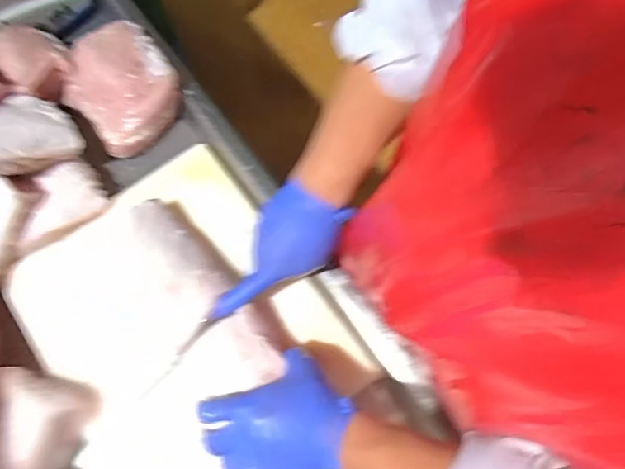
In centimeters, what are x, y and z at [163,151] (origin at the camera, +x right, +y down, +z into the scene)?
(-20.3, -11.2, 67.6)

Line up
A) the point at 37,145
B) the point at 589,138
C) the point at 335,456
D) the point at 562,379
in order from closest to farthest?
the point at 589,138, the point at 562,379, the point at 335,456, the point at 37,145

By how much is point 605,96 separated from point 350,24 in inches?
10.96

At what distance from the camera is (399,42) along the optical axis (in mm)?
400

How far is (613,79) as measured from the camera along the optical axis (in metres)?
0.18

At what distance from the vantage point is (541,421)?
0.887 ft

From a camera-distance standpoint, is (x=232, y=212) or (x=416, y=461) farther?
(x=232, y=212)

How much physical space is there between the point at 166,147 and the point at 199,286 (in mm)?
235

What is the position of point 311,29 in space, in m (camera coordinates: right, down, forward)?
(-0.008, -0.700, 1.744)

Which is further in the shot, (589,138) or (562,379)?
(562,379)

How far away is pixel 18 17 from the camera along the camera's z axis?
67.1 cm

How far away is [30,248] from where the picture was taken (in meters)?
0.59

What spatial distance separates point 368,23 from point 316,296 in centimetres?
29.8

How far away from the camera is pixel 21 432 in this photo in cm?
49.2

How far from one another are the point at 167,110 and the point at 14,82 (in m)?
0.19

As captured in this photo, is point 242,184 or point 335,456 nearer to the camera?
point 335,456

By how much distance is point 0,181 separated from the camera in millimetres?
552

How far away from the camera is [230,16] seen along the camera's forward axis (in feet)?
6.25

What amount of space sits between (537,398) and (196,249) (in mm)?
394

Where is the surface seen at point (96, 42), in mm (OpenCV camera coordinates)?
(-289, -255, 661)

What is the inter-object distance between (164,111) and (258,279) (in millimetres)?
288

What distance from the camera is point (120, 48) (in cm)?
66.7

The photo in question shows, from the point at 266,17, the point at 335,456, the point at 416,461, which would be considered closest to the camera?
the point at 416,461
